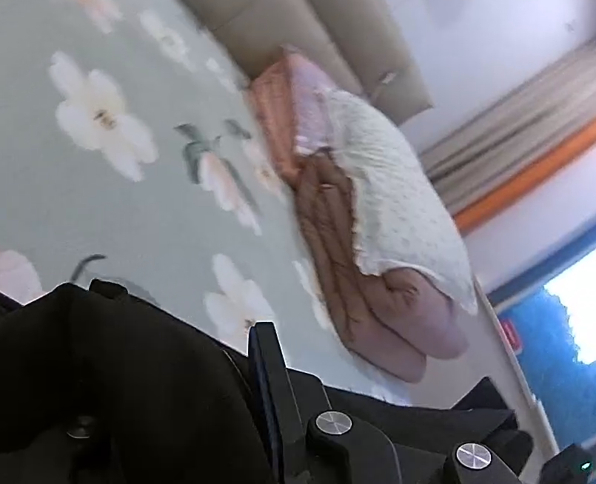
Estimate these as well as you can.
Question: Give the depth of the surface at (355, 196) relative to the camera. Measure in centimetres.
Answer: 113.8 cm

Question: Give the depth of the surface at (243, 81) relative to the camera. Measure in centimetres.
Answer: 151.0 cm

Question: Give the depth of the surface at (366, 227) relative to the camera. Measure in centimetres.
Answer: 106.5 cm

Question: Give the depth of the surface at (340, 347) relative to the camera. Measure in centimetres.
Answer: 95.8 cm

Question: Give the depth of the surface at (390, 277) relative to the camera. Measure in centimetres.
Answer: 102.1 cm

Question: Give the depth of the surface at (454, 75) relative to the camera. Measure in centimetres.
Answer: 215.4 cm

